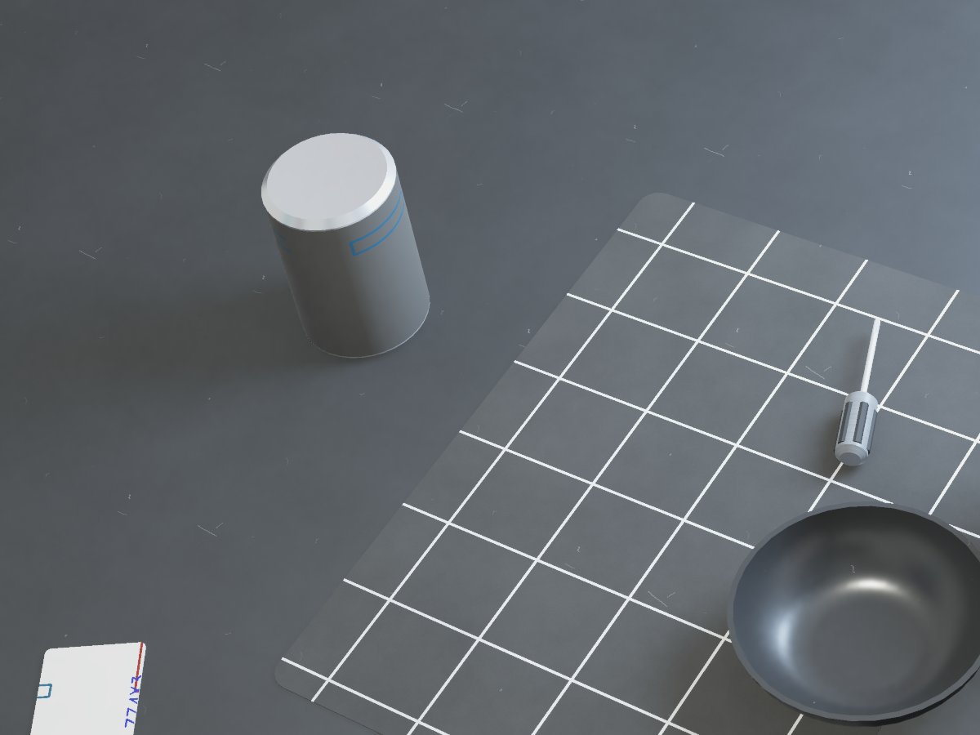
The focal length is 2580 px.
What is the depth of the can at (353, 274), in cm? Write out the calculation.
Physical size ≈ 12.6 cm
Opposite edges: (316, 136), (375, 354)
Size in pixels = sqrt((375 - 316)^2 + (354 - 136)^2) = 226 px
Depth = focal length * physical size / size in pixels = 2580 * 12.6 / 226 = 143.8 cm
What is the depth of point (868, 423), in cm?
133.7
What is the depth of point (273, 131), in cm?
158.5
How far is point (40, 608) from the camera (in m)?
1.36
